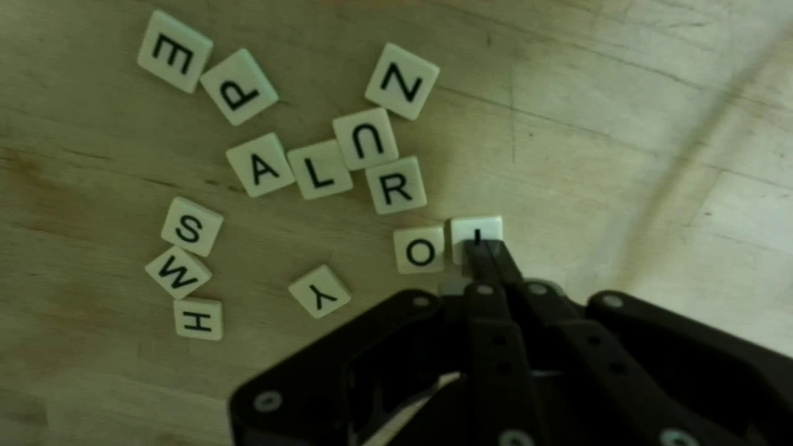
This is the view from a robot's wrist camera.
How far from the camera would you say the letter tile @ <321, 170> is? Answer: 15.9 centimetres.
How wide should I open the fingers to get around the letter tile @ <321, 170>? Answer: 1.8 centimetres.
